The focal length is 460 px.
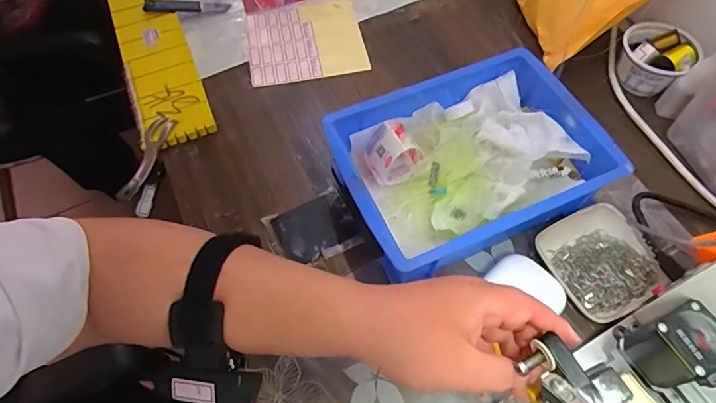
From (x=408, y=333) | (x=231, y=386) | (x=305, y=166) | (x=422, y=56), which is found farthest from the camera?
(x=422, y=56)

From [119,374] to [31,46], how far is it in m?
0.60

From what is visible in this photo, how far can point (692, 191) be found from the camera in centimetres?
47.9

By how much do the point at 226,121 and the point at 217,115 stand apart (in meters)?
0.02

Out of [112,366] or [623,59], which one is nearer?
[112,366]

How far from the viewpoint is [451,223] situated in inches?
17.80

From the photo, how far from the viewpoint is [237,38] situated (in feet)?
2.03

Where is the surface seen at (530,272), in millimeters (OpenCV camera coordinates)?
(158, 65, 422)

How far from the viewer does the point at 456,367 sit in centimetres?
27.4

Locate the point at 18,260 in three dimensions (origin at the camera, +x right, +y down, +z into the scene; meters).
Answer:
(-0.204, 0.036, 0.282)

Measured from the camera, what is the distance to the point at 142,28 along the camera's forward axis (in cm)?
64.1

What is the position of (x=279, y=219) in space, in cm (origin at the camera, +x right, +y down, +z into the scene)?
(-8.1, 1.8, 48.0)

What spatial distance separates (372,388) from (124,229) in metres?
0.24

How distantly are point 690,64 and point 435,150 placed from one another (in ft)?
0.97

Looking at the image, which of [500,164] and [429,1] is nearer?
[500,164]

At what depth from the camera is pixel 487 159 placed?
1.470 ft

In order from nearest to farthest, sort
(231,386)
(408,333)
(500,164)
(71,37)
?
(408,333)
(231,386)
(500,164)
(71,37)

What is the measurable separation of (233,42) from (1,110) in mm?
530

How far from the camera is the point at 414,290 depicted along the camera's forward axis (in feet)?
0.95

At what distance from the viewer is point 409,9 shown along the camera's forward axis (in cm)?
64.5

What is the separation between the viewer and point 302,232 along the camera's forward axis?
47.0 cm

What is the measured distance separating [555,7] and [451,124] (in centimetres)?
22.9

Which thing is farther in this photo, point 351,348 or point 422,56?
point 422,56
